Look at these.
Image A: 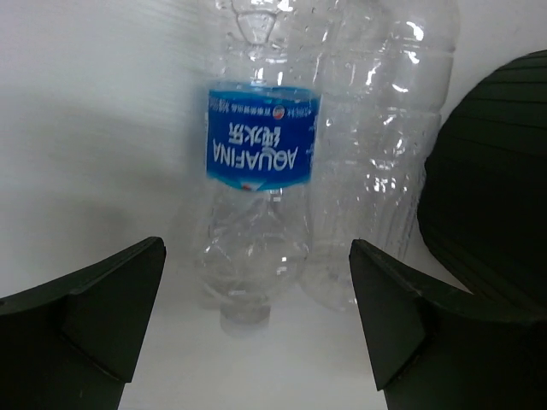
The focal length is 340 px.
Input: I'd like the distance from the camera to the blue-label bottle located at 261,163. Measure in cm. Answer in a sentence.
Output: That's 14.8 cm.
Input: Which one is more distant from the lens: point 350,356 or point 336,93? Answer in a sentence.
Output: Point 350,356 is the farther one.
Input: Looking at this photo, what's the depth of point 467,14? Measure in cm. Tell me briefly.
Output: Approximately 20.5 cm.
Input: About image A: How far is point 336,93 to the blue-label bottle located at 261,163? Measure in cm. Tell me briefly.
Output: About 8.7 cm, straight-line.
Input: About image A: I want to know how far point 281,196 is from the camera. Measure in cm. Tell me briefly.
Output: Approximately 22.2 cm.
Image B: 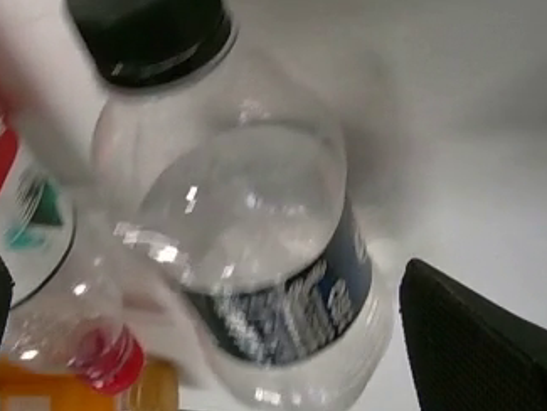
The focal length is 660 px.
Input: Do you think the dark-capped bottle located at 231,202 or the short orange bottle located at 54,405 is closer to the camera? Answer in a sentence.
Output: That would be the dark-capped bottle.
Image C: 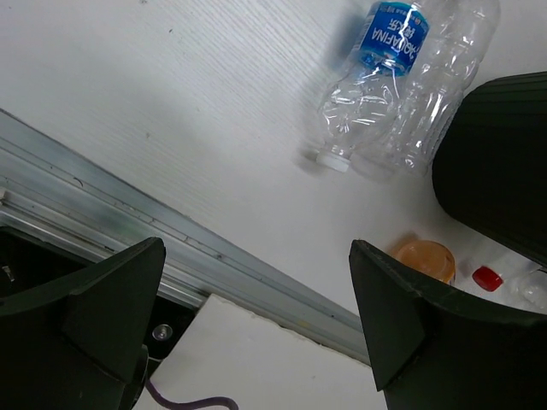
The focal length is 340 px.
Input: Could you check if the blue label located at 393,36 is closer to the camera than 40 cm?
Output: yes
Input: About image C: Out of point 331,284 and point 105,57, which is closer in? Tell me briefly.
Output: Going with point 105,57.
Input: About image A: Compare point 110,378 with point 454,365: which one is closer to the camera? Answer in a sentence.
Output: The closer one is point 454,365.
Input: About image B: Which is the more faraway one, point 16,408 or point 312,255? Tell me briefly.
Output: Probably point 16,408.
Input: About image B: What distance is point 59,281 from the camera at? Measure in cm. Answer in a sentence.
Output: That's 23.7 cm.
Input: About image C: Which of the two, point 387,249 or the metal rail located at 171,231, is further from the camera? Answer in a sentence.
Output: My answer is point 387,249.
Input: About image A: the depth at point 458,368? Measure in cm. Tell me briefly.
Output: Approximately 6.4 cm.
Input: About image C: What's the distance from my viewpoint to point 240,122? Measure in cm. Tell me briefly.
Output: Approximately 31.4 cm.
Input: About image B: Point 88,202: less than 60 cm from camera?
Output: yes
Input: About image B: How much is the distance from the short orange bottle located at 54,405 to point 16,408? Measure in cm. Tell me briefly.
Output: Around 2.3 cm.
